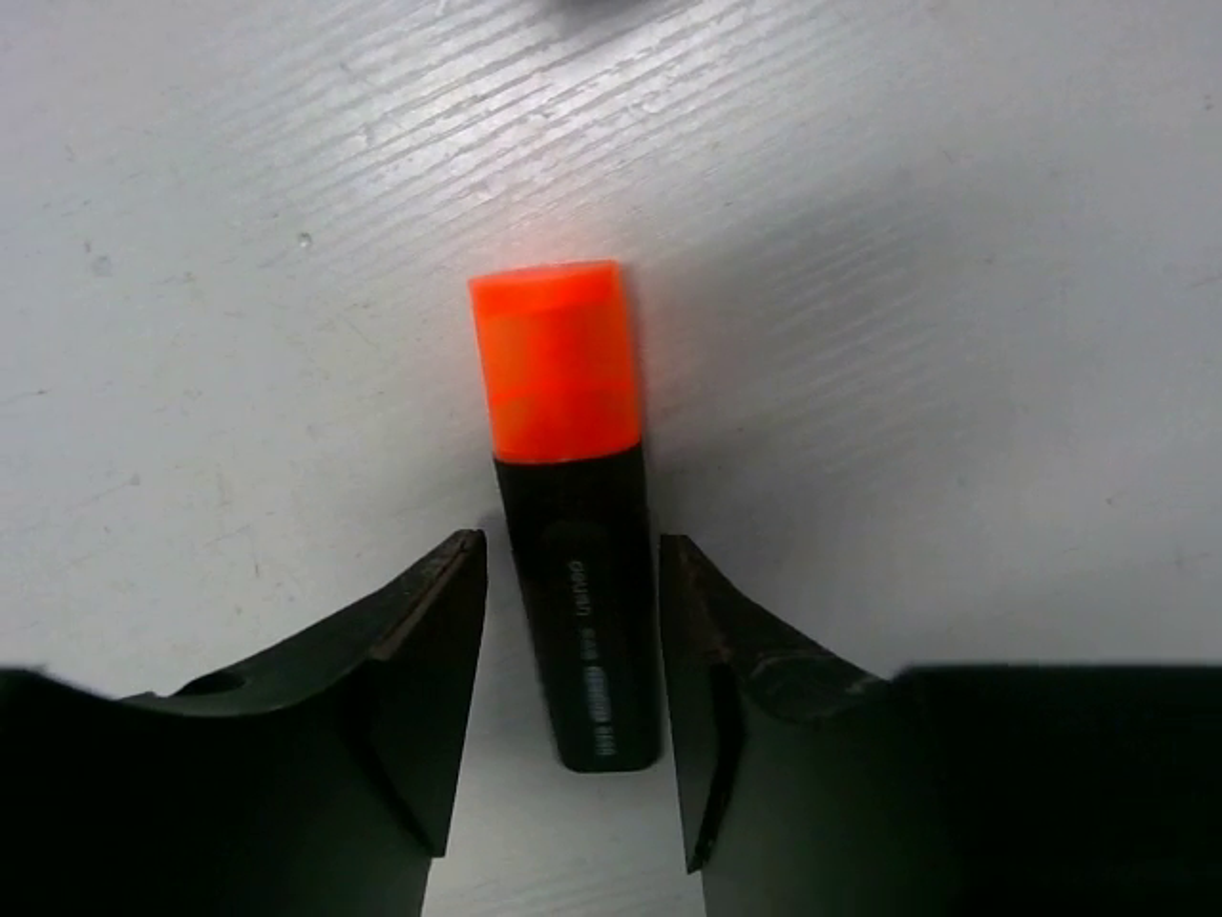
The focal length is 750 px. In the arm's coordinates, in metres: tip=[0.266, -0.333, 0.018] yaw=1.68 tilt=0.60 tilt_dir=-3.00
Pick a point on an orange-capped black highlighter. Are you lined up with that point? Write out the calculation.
Orange-capped black highlighter: pixel (564, 497)
Spot straight below the gripper: (569, 550)
Gap right in the image ≈ 0.001 m
Gap up in the image ≈ 0.016 m
Image right, in the arm's axes = (cos(yaw), sin(yaw)) = (cos(1.68), sin(1.68)) = (-0.109, 0.994)
Image up, in the arm's axes = (-sin(yaw), cos(yaw)) = (-0.994, -0.109)
Move = gap right * image right + gap up * image up = 0.001 * (-0.109, 0.994) + 0.016 * (-0.994, -0.109) = (-0.016, -0.001) m
Goal = tip + move = (0.266, -0.333) + (-0.016, -0.001) = (0.250, -0.334) m
Distance to move = sqrt((-0.016)^2 + (-0.001)^2) = 0.016 m
Lined up (within 0.02 m)? 0.016 < 0.02, so yes
